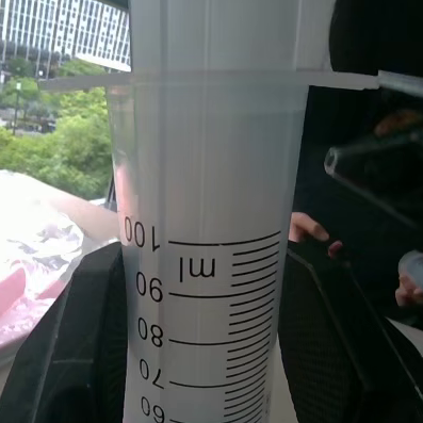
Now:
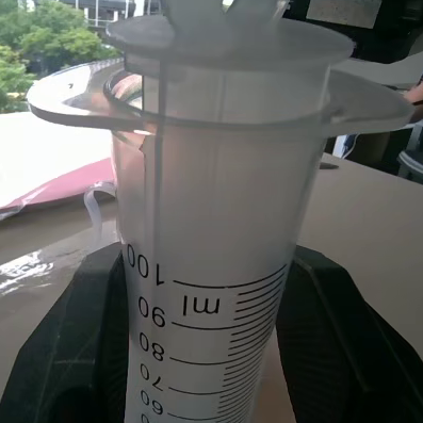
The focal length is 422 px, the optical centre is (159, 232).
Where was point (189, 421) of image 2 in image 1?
moved
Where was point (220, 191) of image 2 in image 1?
moved
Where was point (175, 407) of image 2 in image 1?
moved
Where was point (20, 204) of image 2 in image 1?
out of view
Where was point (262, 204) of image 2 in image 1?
moved
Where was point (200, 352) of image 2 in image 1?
moved
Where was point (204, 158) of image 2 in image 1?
moved
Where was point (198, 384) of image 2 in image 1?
moved
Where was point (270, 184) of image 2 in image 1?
moved
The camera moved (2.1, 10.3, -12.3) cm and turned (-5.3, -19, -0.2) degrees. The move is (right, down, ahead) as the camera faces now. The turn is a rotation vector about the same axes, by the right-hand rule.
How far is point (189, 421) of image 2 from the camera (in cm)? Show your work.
Match in image 1: it moved, so can't triangulate
Depth by eye ≈ 8.8 cm
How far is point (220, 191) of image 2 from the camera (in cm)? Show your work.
Match in image 1: it moved, so can't triangulate
Depth by eye ≈ 6.4 cm
